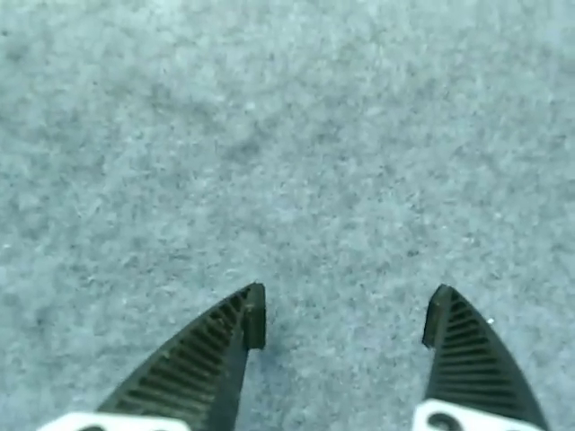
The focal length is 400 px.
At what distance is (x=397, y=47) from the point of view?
13.1cm

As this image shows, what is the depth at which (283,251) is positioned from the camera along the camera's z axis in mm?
127

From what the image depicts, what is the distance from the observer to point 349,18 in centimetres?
13.1

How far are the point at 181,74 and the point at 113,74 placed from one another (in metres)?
0.020

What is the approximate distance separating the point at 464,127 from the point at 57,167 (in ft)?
0.420

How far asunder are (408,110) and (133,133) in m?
0.087

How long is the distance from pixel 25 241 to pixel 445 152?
13.3 centimetres

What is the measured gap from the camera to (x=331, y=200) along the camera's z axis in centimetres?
12.8

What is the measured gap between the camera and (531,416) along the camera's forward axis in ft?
0.247

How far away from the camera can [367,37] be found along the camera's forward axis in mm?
131

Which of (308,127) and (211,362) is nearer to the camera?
(211,362)

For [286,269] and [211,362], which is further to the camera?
[286,269]

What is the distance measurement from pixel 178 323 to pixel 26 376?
0.048 metres

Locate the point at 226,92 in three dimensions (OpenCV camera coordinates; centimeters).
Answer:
(-2.2, -3.9, 12.7)

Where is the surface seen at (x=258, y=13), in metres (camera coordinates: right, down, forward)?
(-0.012, -0.064, 0.130)

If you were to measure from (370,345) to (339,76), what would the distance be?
0.280 feet

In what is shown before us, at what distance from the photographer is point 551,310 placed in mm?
130

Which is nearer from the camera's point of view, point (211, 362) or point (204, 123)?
point (211, 362)

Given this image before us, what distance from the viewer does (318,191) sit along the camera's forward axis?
12.8 centimetres

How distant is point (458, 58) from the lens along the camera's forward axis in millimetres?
132

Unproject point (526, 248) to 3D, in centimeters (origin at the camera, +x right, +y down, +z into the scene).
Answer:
(7.4, 1.0, 13.1)
